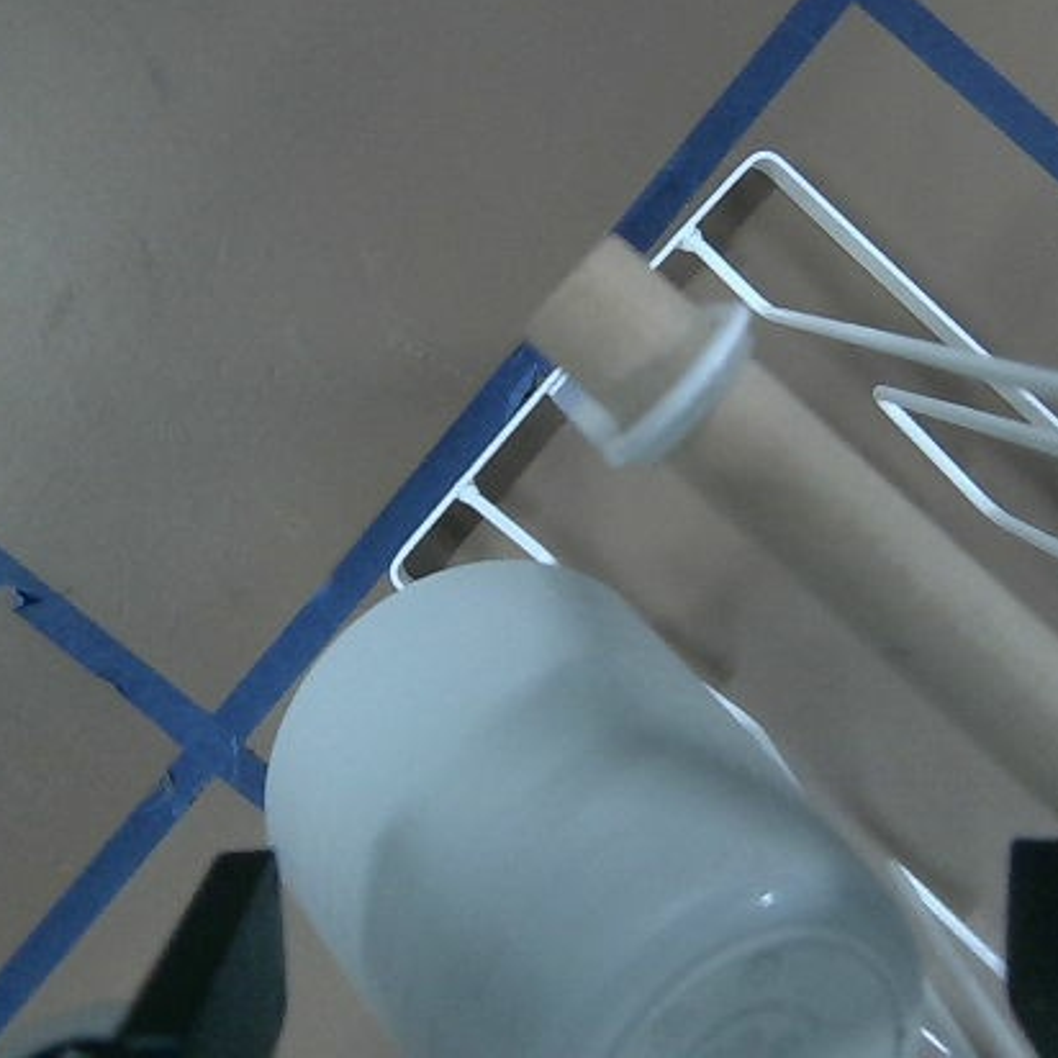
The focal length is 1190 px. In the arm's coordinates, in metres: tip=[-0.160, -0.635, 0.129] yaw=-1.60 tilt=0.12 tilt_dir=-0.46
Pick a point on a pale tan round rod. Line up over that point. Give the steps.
Pale tan round rod: at (761, 455)
Going straight down, the gripper lands at: (634, 871)
Offset right in the image ≈ 0.007 m
Offset up in the image ≈ 0.056 m
Image right, in the arm's axes = (cos(yaw), sin(yaw)) = (cos(-1.60), sin(-1.60)) = (-0.029, -1.000)
Image up, in the arm's axes = (-sin(yaw), cos(yaw)) = (1.000, -0.029)
Move = offset right × image right + offset up × image up = 0.007 × (-0.029, -1.000) + 0.056 × (1.000, -0.029) = (0.056, -0.009) m
Target = tip + move = (-0.160, -0.635) + (0.056, -0.009) = (-0.104, -0.644) m
Distance to move = √(0.056² + (-0.009)²) = 0.057 m
Lined up already (within 0.02 m)? 0.057 ≥ 0.02, so no
